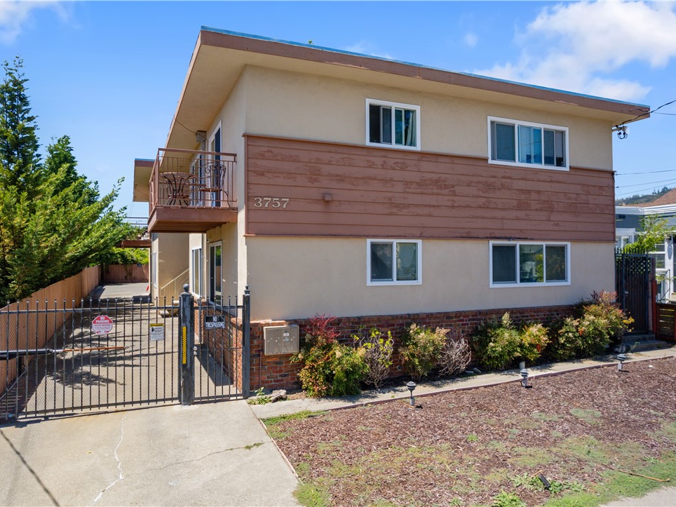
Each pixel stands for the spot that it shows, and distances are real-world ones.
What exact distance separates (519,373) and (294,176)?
19.9 feet

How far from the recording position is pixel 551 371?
30.7 feet

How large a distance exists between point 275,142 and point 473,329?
19.0 ft

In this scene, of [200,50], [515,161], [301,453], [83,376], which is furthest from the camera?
[515,161]

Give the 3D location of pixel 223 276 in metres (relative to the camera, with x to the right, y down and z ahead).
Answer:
(-2.62, 0.53, 10.16)

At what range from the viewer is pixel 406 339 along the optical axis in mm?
8809

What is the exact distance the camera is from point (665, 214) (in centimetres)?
1881

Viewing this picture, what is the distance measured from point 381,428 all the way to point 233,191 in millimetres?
5351

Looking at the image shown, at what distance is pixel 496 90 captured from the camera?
966 centimetres

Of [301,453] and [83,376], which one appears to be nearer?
[301,453]

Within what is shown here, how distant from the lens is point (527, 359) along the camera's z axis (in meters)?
9.95

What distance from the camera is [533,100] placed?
10.2 meters

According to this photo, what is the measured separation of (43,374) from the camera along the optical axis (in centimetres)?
918

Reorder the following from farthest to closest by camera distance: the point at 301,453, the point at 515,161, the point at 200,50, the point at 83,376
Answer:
1. the point at 515,161
2. the point at 83,376
3. the point at 200,50
4. the point at 301,453

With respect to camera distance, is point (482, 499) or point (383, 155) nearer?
point (482, 499)

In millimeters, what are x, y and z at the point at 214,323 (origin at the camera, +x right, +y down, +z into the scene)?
(-2110, 1200, 7621)

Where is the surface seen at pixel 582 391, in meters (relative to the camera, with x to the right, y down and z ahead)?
(4.41, 2.49, 8.16)

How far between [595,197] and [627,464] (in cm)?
799

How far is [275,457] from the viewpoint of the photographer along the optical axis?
5.47 metres

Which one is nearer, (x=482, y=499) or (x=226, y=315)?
(x=482, y=499)

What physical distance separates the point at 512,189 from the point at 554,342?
3.61m

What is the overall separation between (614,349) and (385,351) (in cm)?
639

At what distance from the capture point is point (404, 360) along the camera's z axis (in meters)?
8.68
